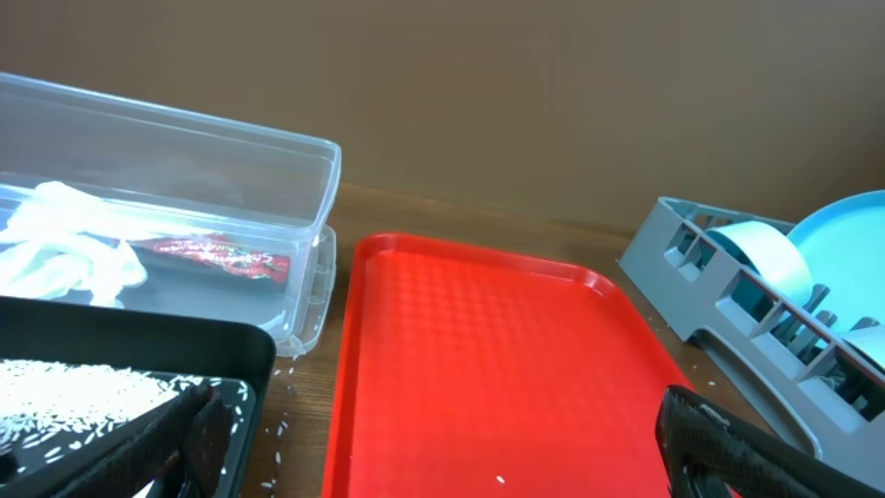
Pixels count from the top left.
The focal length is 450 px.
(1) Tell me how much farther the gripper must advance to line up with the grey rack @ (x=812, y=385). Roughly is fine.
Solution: about 0.20 m
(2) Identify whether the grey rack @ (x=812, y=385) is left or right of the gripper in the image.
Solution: right
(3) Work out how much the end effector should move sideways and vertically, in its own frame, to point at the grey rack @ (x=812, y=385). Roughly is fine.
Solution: right: 0.29 m, down: 0.18 m
